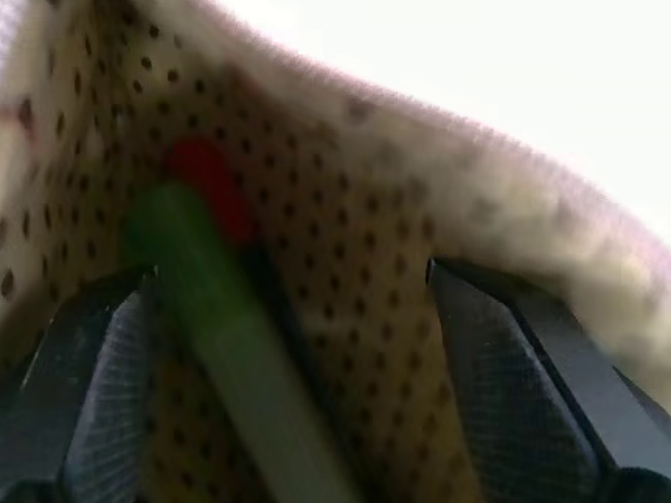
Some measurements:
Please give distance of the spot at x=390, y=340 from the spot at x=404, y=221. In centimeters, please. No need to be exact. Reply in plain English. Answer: It's about 3 cm.
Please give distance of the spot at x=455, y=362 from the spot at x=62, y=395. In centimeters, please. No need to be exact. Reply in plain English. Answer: It's about 6 cm.
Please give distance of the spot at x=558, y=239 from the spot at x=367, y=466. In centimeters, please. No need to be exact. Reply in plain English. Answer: It's about 8 cm.
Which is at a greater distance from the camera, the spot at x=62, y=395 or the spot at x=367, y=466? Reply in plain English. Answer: The spot at x=367, y=466 is the farther one.
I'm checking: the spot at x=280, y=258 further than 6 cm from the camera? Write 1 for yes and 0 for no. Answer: 1
